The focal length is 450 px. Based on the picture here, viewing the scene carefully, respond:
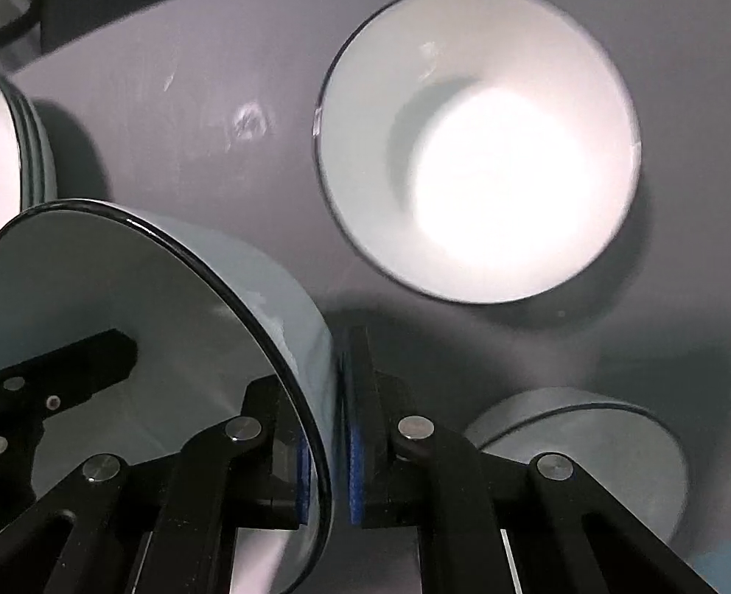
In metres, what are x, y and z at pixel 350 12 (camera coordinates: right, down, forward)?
(-0.005, -0.137, 0.186)

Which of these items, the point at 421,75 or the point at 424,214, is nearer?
the point at 421,75

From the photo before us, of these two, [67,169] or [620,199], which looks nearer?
[620,199]

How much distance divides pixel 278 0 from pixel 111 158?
0.410 feet

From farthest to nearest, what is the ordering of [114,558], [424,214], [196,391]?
[424,214]
[196,391]
[114,558]

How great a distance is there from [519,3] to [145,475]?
17.4 cm

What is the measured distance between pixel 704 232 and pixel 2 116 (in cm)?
39.5

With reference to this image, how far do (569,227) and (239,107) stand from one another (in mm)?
159

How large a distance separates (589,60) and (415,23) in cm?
6.5

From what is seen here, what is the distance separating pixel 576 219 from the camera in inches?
5.73

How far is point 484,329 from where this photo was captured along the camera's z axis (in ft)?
0.655

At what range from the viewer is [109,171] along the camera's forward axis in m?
0.210

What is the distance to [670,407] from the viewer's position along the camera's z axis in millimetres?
194

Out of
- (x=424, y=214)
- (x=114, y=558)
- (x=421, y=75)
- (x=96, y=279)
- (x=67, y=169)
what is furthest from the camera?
(x=67, y=169)

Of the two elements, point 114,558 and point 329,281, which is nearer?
point 114,558

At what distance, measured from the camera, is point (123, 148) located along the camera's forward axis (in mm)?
207

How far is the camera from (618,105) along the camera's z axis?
0.124m

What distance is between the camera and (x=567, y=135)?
0.153m

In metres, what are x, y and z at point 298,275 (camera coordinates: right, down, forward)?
(-0.031, -0.010, 0.205)

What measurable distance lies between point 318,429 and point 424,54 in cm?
14.5

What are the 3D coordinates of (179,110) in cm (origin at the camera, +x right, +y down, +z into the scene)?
(-9.5, -9.4, 20.1)

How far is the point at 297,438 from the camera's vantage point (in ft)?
0.265

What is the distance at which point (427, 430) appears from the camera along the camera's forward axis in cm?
8.3
